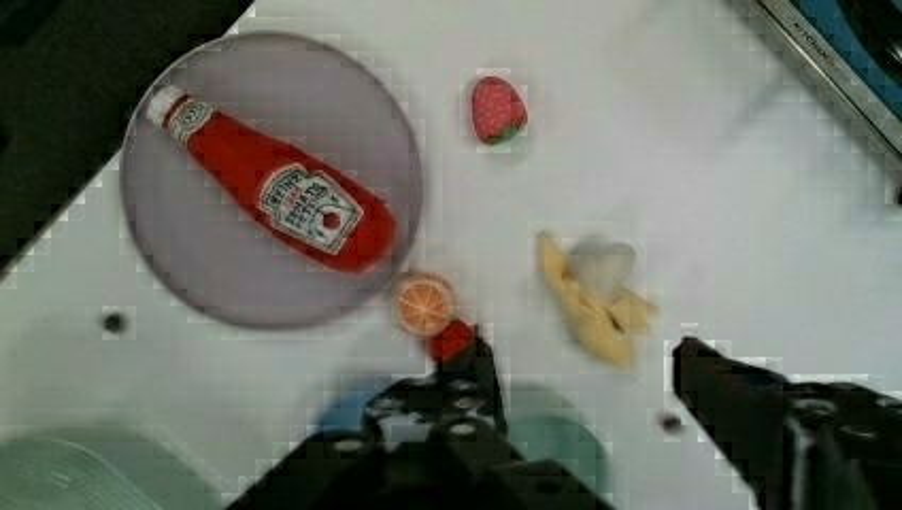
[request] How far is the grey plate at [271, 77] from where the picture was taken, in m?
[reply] around 0.558 m
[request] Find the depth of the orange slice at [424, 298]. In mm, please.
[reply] around 544 mm
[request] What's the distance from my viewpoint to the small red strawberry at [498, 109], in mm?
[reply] around 554 mm
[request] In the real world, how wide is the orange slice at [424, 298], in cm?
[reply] around 4.8 cm
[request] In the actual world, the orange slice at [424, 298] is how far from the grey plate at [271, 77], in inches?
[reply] around 9.0 in
